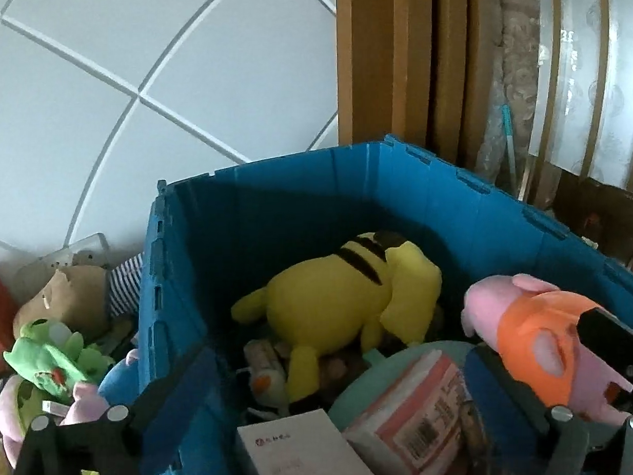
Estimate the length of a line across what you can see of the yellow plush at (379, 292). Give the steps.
Actual size ≈ 21.5 cm
Endpoints: (282, 339), (435, 266)
Size in the image = √((435 - 282)² + (339 - 266)²) = 170 px
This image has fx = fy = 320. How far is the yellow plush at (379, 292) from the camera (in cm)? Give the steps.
Depth = focal length · actual size / size in the image = 320 · 21.5 / 170 = 40.5 cm
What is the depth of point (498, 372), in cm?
8.6
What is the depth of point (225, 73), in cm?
54.2
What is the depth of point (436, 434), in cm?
19.7
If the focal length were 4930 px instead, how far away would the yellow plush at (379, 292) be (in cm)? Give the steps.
Depth = focal length · actual size / size in the image = 4930 · 21.5 / 170 = 623.5 cm
